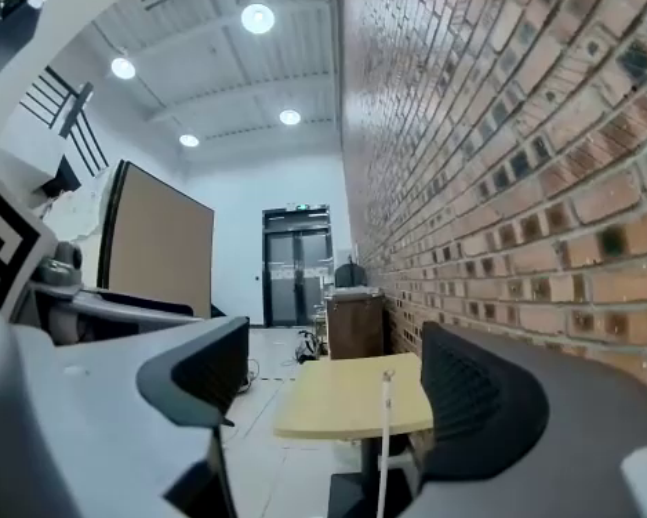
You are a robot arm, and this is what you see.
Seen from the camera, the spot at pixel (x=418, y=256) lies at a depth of 3.0 feet.
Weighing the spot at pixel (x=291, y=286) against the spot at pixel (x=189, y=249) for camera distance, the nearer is the spot at pixel (x=189, y=249).
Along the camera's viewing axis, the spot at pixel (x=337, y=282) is 9.7 feet out.
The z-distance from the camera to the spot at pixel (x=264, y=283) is 18.3 feet.
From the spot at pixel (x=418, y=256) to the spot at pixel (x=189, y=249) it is 5.0 feet.
